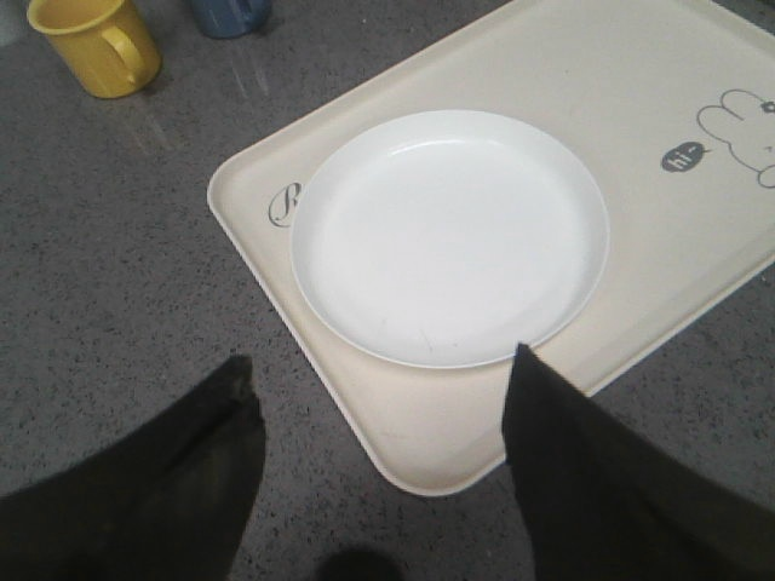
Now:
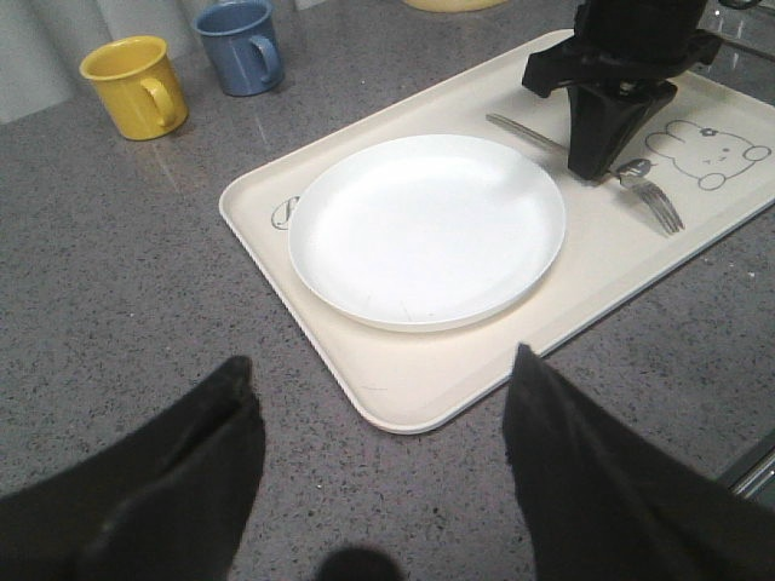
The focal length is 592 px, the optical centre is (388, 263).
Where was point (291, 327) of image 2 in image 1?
[298, 353]
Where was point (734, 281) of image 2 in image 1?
out of view
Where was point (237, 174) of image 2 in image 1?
[225, 151]
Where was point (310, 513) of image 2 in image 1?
out of view
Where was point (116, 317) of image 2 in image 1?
[103, 336]
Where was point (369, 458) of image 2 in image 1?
[392, 518]
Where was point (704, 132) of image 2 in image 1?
[765, 107]
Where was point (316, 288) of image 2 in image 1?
[325, 312]
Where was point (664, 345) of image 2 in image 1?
[714, 389]
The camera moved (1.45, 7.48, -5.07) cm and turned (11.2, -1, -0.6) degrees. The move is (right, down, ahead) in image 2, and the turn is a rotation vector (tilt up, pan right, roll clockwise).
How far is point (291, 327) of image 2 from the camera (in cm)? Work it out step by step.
In image 1: (298, 353)
Lens distortion: small
Corrected for the turn = (298, 353) rotated by (-11.2, 1, 0.6) degrees = (303, 475)
Disparity in y = 475 - 327 = 148 px
Pixels from centre = 475 - 263 = 212 px
Depth = (focal length × move down - pixels from centre × move ahead) / disparity = (592 × 7.48 - 212 × (-5.07)) / 148 = (4428.16 - (-1074.84)) / 148 = 5503 / 148 = 37.2 cm
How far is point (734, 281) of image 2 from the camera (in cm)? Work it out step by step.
In image 1: out of view, so can't triangulate
Depth ≈ 34.8 cm
